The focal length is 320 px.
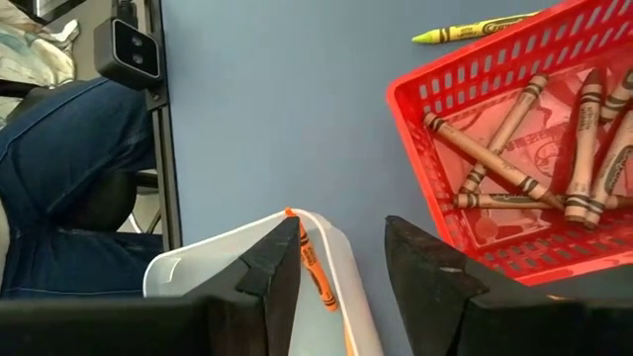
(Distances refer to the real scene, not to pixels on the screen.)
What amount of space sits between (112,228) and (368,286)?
2.188ft

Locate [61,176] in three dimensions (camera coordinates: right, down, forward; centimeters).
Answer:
(-46.8, -0.2, 59.3)

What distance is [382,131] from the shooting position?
22.9cm

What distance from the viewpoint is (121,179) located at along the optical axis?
0.66m

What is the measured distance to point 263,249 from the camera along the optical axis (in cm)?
7.6

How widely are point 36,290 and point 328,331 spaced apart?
63.2 cm

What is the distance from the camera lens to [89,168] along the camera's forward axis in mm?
606

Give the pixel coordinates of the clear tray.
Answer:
[210, 266]

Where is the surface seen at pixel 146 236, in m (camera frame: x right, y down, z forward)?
(-0.380, 0.134, 0.729)

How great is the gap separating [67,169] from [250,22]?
52.0 centimetres

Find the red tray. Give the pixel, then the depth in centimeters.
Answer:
(465,214), 19.8 centimeters

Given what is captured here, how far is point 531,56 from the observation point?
0.17 metres

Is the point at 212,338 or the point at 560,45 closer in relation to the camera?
the point at 212,338

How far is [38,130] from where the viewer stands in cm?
57.2

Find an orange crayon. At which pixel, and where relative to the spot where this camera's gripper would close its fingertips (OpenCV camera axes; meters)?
(316, 269), offset (-0.010, 0.036, 0.083)

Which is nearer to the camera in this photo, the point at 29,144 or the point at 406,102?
the point at 406,102

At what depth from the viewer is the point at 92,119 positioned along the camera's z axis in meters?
0.58

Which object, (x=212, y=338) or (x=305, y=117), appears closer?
(x=212, y=338)

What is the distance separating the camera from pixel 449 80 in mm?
177

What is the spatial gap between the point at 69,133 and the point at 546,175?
700 millimetres
